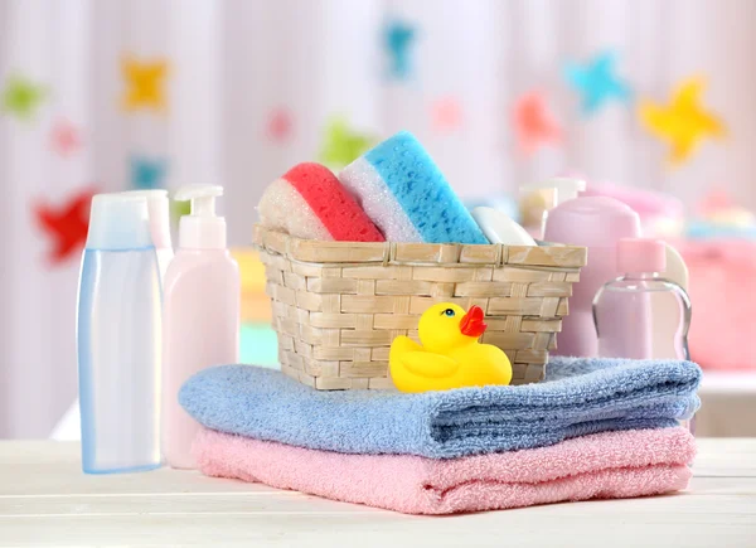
the pink lotion bottle at <195, 316> longest visible dimension - 19.6 cm.
grip width for the pink lotion bottle at <195, 316> - 5.3 cm.
length (the folded pink towel at <463, 476>) - 30.3 cm.
length estimate for the folded blue towel at <444, 411> - 31.3 cm.
distant one of the folded pink towel at <463, 476>, the pink lotion bottle at <195, 316> - The pink lotion bottle.
